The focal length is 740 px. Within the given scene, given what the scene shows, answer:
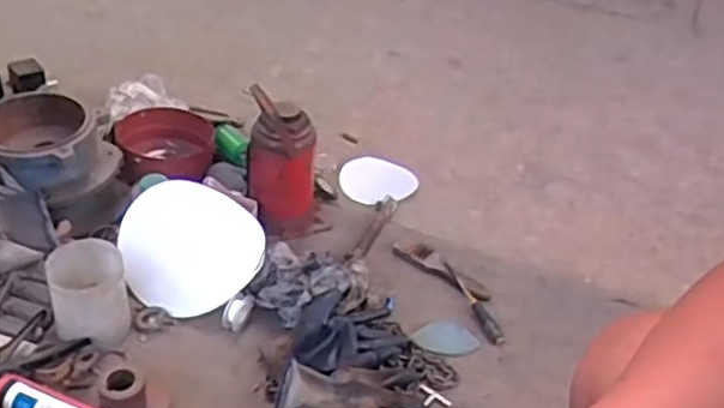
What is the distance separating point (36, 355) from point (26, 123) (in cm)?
50.8

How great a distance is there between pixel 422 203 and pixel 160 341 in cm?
64.9

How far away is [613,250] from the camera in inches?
61.30

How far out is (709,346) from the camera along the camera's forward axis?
1.306 ft

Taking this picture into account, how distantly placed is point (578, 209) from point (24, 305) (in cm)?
112.7

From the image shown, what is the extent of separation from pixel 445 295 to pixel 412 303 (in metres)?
0.07

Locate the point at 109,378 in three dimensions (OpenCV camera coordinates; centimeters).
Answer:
(-35.2, 24.3, 102.1)

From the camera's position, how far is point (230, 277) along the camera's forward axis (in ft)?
4.19

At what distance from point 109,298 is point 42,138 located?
450 mm

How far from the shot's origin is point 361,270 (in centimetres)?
131.1

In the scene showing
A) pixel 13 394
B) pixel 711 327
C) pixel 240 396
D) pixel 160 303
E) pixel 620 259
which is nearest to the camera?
pixel 711 327

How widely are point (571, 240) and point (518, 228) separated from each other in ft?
0.37

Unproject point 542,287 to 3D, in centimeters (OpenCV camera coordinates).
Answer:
(34.0, 15.7, 141.3)

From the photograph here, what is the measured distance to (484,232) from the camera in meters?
1.54

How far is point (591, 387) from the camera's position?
0.53 meters

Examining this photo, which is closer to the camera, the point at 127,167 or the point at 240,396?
the point at 240,396

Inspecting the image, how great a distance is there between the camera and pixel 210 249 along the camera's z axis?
1319 millimetres

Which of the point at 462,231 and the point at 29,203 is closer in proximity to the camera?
the point at 29,203

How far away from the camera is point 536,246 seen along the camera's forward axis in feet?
4.97

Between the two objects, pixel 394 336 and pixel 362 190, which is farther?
pixel 362 190

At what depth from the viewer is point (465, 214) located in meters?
1.59

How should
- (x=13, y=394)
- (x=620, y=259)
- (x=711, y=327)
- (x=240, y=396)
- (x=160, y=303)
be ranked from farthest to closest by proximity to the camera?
(x=620, y=259) → (x=160, y=303) → (x=240, y=396) → (x=13, y=394) → (x=711, y=327)

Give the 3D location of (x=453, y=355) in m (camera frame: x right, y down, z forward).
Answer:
(0.152, 0.252, 1.238)
